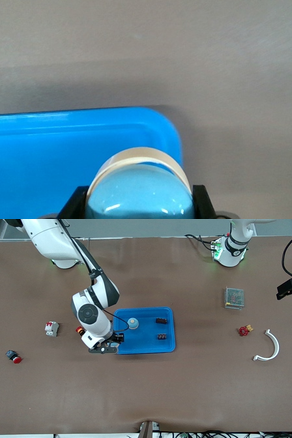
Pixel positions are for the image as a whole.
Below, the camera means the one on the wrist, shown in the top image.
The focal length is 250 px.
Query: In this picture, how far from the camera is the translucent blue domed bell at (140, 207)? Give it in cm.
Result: 11.6 centimetres
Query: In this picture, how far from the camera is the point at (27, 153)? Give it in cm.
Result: 25.7 centimetres
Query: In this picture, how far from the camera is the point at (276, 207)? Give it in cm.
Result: 24.2 centimetres
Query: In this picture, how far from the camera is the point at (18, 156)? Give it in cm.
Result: 25.9 centimetres
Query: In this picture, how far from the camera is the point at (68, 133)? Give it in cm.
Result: 24.9 centimetres
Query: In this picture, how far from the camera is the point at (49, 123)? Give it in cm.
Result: 21.9 centimetres
